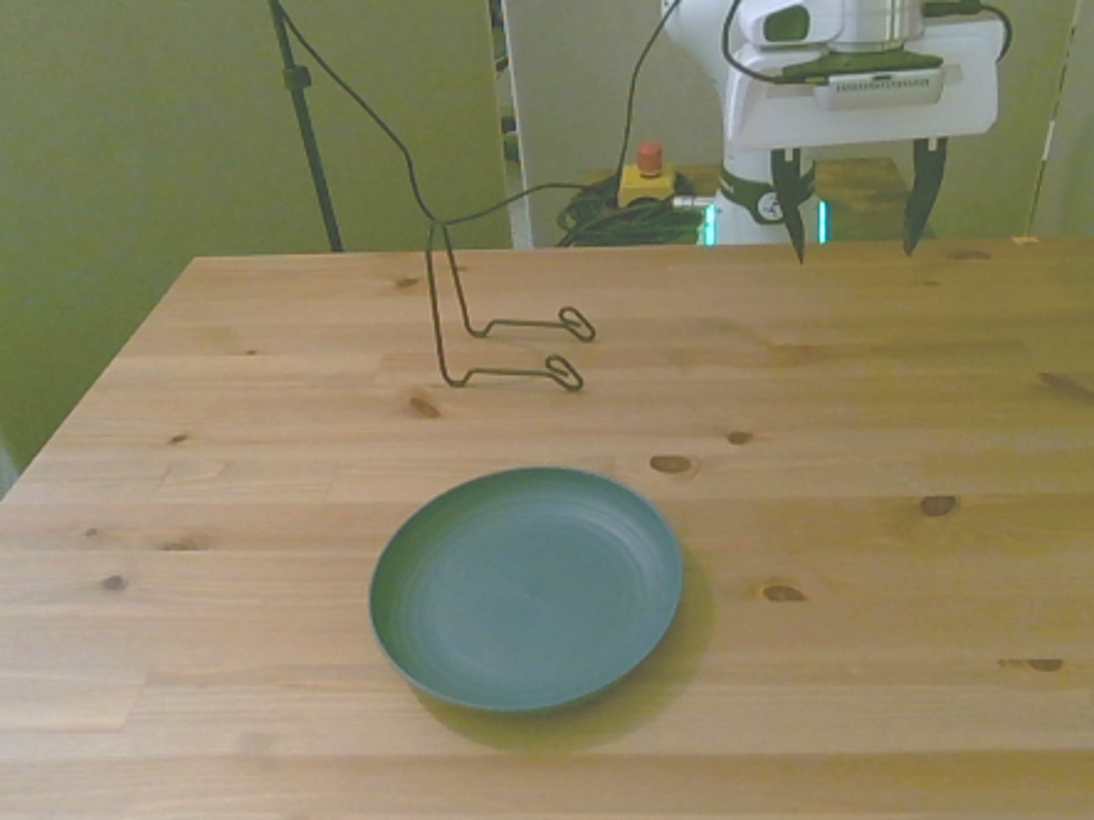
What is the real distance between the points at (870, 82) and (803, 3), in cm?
8.0
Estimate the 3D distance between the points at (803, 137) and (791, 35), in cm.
7.9
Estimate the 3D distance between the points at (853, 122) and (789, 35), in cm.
8.6
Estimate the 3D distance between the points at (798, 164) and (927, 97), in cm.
10.2
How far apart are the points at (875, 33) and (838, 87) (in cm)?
5.5
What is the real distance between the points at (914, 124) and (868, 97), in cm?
4.2
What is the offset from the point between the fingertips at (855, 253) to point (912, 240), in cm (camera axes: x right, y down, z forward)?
4.0, -0.9, -1.7
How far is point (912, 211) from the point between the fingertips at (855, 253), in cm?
5.6
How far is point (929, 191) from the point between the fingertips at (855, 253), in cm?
7.5
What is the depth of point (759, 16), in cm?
67.4
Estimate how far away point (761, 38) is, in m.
0.668
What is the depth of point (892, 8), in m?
0.648
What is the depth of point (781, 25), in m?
0.664
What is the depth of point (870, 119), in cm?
70.9
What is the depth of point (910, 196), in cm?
75.2
